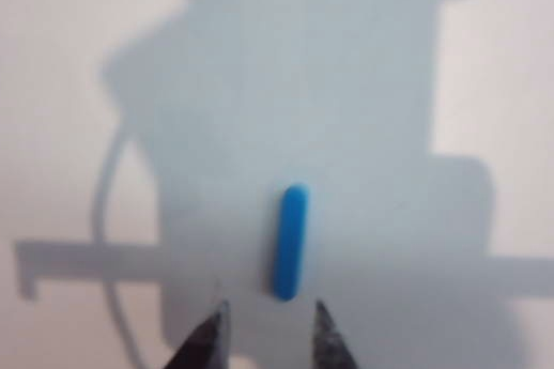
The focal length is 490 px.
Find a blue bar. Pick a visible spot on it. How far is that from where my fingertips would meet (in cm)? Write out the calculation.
Where the fingertips would meet: at (268, 311), depth ≈ 9.6 cm
Blue bar: at (294, 201), depth ≈ 13.2 cm
Ahead = object depth - fingertip depth = 13.2 - 9.6 = 3.6 cm
Right of the fingertips ≈ 0.4 cm
Down from the fingertips ≈ -1.6 cm
Distance = √(ahead² + right² + down²) = √(3.6² + 0.4² + (-1.6)²) = 4.0 cm
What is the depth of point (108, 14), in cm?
12.7
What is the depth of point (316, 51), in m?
0.125
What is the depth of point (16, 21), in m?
0.129
